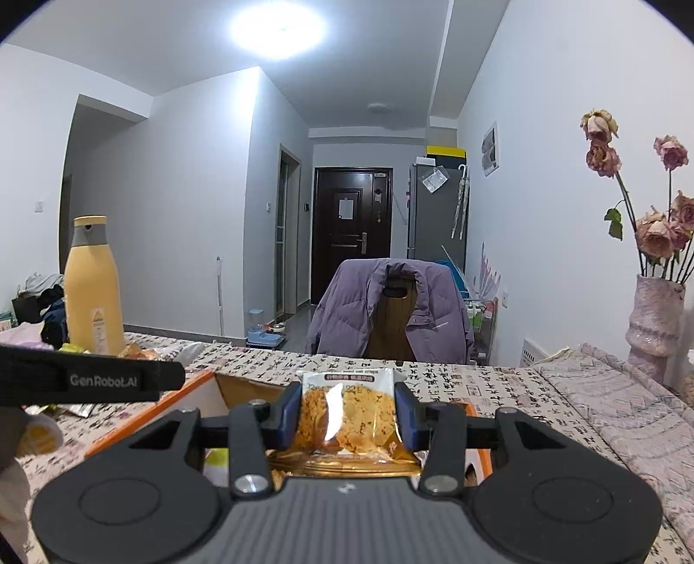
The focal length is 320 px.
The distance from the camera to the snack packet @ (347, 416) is 0.12 meters.
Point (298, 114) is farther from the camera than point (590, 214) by 2.77 meters.
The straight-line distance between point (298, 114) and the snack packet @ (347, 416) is 4.42 meters.
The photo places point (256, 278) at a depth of 3.04 meters.
